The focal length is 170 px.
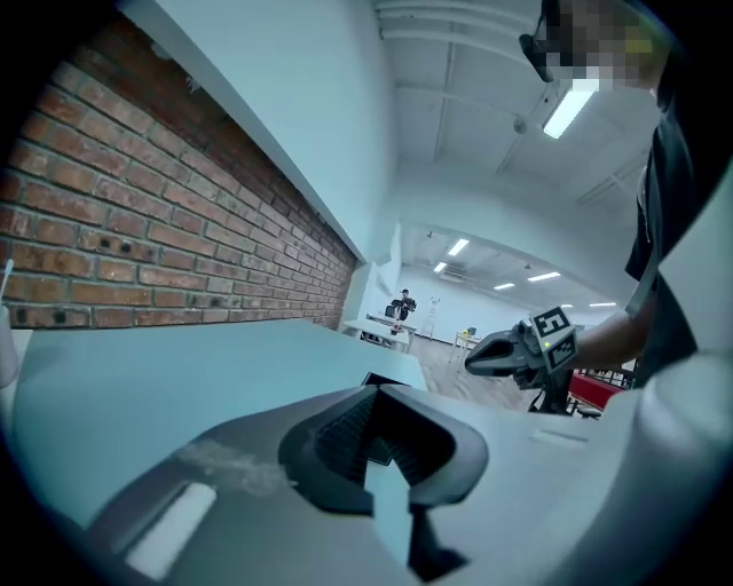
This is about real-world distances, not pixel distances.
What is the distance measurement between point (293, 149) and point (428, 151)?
212.8cm

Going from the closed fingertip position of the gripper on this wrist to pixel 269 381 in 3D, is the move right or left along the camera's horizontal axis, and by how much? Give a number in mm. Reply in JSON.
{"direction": "left", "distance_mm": 244}

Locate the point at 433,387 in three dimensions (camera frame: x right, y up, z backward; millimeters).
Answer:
(892, -1262, -2149)

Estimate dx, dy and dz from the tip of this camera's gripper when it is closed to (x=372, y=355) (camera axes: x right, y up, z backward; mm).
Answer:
(11, -226, -678)

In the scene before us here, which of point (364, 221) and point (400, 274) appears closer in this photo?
point (364, 221)

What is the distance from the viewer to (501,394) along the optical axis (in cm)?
217.2

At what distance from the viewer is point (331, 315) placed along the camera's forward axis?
1.630 meters

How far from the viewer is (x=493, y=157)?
1.553 m

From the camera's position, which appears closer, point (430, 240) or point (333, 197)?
point (333, 197)

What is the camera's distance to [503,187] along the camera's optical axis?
172.9cm

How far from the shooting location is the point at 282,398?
1.031 feet

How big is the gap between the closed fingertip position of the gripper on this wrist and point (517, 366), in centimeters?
26.0

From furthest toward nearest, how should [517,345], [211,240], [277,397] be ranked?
1. [211,240]
2. [277,397]
3. [517,345]

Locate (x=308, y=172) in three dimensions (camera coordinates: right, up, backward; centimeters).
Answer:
(-25.4, 52.5, -61.9)

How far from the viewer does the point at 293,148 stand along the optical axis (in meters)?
0.493

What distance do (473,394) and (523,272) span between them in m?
3.932

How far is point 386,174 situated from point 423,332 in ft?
15.688

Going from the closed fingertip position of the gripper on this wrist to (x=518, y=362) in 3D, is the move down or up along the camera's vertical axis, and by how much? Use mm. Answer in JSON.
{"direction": "down", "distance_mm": 54}

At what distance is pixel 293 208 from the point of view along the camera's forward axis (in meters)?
0.792

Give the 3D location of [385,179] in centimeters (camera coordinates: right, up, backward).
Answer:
(17.9, 126.4, -165.6)

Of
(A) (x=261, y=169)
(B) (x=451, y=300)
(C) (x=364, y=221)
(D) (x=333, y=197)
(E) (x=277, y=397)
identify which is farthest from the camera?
(B) (x=451, y=300)

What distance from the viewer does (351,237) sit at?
1.275m

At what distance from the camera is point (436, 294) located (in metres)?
5.432

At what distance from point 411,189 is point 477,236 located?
98.1 centimetres

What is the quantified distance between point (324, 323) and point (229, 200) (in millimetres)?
1209

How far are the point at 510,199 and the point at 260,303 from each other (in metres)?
2.852

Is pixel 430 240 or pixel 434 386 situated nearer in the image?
pixel 434 386
